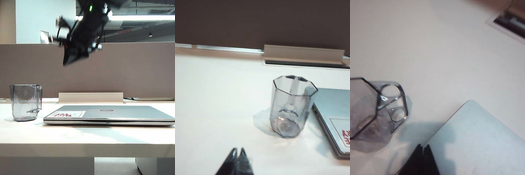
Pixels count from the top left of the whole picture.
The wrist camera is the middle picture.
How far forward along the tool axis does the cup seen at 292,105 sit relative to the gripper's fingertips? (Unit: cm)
17.2 cm.
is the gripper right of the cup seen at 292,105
No.
